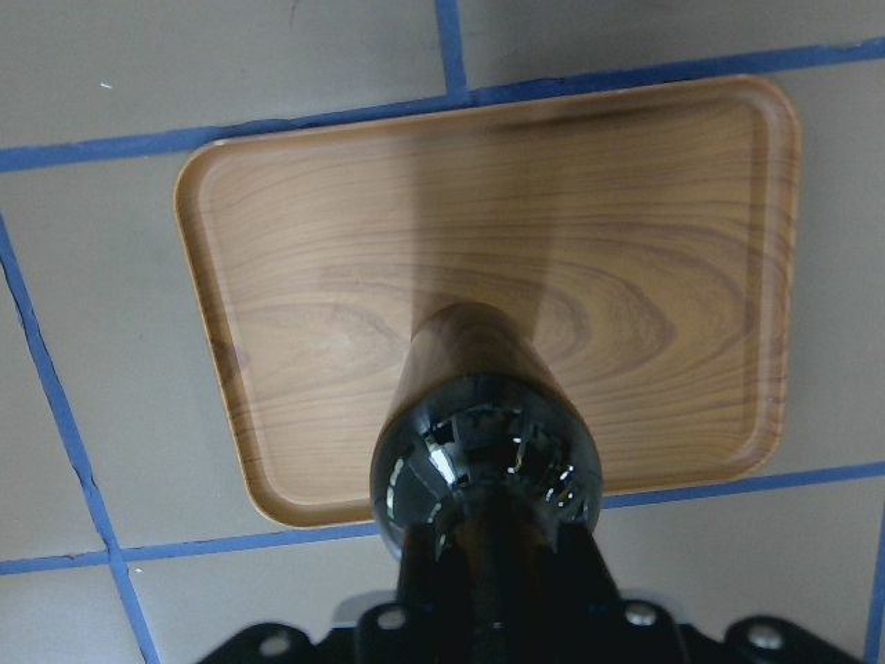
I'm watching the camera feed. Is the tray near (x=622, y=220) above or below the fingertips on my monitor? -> The tray near (x=622, y=220) appears above the fingertips in the photo.
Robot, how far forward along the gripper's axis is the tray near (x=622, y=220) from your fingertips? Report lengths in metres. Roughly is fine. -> I'd say 0.18 metres.
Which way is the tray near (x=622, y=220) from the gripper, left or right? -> Right.
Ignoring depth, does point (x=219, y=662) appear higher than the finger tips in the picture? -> No.
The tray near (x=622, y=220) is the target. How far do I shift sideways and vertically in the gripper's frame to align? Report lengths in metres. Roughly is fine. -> You'd move 0.08 metres to the right and 0.10 metres up.
